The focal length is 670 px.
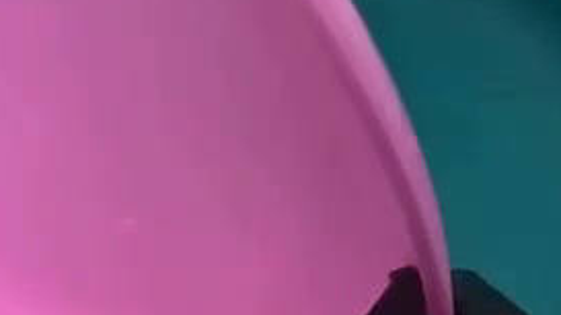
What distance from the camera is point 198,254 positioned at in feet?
0.429

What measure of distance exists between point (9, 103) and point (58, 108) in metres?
0.011

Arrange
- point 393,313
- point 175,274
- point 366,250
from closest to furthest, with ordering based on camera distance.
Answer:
point 393,313 → point 366,250 → point 175,274

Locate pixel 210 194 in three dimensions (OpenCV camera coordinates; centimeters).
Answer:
(-1.2, 0.7, 12.3)

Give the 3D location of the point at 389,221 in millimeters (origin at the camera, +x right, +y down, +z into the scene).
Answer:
(18, 10, 105)

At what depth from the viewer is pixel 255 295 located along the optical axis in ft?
0.421

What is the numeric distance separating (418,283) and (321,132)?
28 mm

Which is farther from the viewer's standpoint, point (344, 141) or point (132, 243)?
point (132, 243)

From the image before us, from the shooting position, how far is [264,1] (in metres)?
0.099

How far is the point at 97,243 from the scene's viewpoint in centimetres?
14.2

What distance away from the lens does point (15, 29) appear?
0.402ft

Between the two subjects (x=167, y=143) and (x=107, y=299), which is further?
(x=107, y=299)

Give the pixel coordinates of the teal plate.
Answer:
(551, 198)

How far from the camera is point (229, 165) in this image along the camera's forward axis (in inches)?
4.63

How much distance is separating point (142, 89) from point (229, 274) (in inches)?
1.51

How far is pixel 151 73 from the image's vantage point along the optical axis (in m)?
0.115

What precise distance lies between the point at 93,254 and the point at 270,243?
1.71 inches

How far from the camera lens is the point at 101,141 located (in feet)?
0.419
